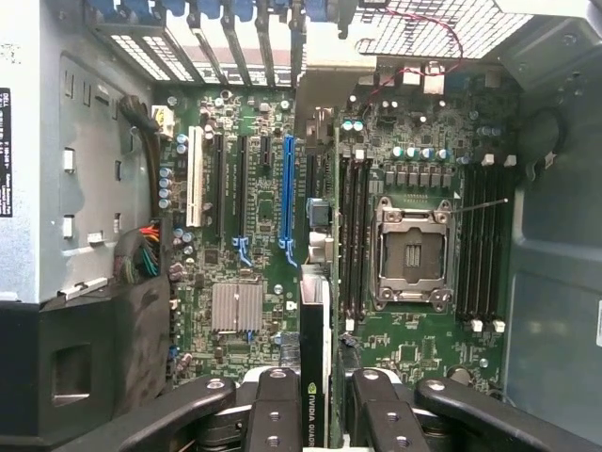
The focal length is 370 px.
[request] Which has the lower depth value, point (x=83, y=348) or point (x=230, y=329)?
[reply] Point (x=83, y=348) is nearer.
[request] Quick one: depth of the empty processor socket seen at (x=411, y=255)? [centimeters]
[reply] Estimated at 33.6 cm.
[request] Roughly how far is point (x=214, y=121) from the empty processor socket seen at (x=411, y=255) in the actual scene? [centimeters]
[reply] About 21.4 cm apart.
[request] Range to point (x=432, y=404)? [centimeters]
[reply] 9.4 cm from the camera.
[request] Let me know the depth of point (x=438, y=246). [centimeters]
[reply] About 33.6 cm from the camera.
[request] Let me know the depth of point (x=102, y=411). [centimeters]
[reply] I'd estimate 21.7 cm.
